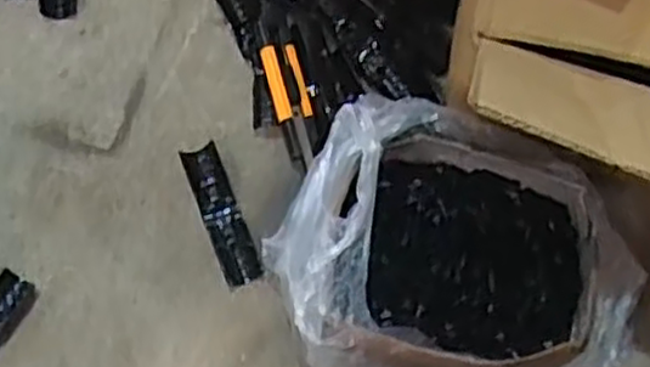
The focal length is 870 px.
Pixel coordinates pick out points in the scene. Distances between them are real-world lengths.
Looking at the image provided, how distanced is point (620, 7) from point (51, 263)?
493 millimetres

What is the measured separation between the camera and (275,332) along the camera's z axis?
68.2cm

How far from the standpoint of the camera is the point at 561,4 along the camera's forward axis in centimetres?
66.4

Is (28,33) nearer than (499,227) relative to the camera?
No

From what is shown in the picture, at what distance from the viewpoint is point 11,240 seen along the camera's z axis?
0.72 meters

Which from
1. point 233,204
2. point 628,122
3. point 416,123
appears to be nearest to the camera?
point 628,122

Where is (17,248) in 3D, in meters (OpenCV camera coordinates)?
(-0.257, 0.054, 0.714)

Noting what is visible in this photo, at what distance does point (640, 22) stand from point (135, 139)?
0.42 m

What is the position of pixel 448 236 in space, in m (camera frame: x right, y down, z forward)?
(0.097, 0.042, 0.683)

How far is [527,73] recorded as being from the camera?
0.59m

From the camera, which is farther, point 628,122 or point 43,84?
point 43,84

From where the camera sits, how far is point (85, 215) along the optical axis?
0.73 meters

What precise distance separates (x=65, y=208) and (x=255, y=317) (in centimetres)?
19.3

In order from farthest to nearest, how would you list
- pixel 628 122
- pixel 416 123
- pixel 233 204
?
pixel 233 204
pixel 416 123
pixel 628 122

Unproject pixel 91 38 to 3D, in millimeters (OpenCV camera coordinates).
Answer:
(-218, -136, 803)

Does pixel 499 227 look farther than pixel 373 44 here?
No

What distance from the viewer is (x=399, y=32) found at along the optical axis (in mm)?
784

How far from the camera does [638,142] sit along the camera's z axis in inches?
21.77

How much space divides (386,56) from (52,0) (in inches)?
12.50

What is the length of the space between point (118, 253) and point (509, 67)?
352 mm

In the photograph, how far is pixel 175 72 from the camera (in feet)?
2.60

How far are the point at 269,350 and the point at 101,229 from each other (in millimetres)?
179

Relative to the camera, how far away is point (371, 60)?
2.540 ft
